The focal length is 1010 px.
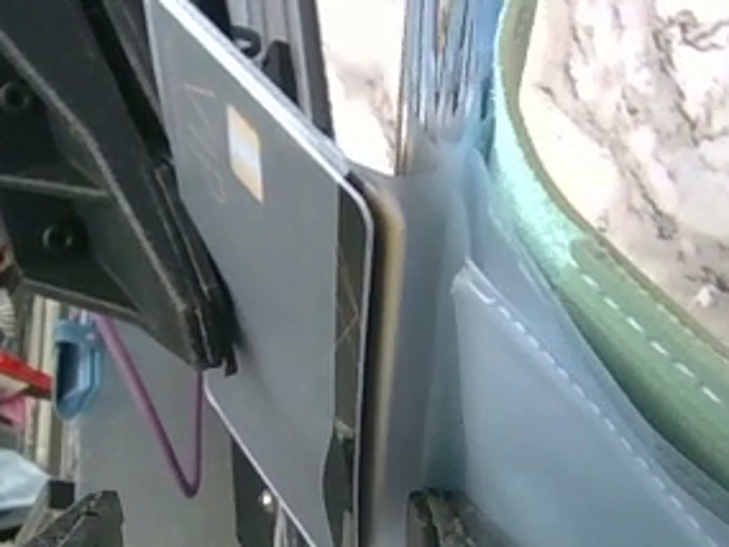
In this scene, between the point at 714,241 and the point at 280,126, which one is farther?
the point at 714,241

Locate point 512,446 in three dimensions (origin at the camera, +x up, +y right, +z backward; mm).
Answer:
(-21, 18, -123)

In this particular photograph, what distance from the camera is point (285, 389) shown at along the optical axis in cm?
14.7

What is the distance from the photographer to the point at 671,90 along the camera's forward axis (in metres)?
0.308

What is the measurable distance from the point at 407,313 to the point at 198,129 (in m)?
0.043

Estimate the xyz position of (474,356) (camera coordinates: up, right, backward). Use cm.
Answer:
(-1.0, 1.3, -12.4)

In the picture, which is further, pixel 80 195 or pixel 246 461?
pixel 246 461

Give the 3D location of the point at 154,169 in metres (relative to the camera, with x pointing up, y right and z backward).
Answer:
(0.017, -0.034, -0.165)

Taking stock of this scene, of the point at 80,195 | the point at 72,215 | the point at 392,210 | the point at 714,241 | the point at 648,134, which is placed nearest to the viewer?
the point at 392,210

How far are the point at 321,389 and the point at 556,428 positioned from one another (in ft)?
0.113

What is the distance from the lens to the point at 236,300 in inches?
6.03

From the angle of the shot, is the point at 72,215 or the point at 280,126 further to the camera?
the point at 72,215

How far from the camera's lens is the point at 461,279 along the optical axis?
12.3cm

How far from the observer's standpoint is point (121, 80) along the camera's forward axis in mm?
174

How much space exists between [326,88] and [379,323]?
0.456 meters

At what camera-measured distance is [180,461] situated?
653 millimetres

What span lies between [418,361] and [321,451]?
26 mm

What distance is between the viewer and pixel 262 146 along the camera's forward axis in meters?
0.123

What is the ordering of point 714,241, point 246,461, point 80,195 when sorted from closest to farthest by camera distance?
point 80,195 → point 714,241 → point 246,461

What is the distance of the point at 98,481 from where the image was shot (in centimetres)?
84.6

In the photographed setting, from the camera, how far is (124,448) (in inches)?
31.30

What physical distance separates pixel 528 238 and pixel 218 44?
45mm
